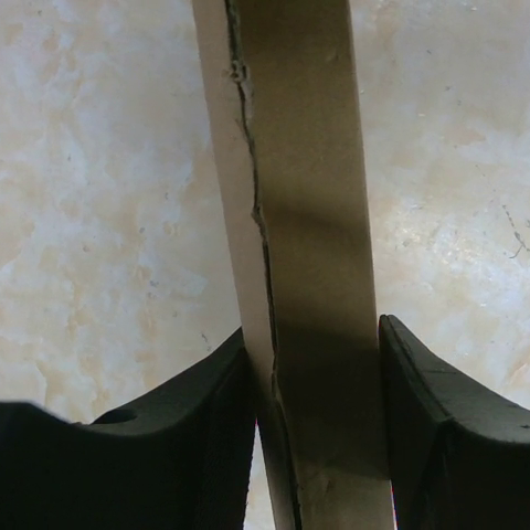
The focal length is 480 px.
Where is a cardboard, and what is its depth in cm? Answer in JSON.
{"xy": [274, 44], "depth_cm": 9.6}
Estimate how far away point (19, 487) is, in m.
0.034
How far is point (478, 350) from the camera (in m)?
0.257
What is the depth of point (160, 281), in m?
0.249
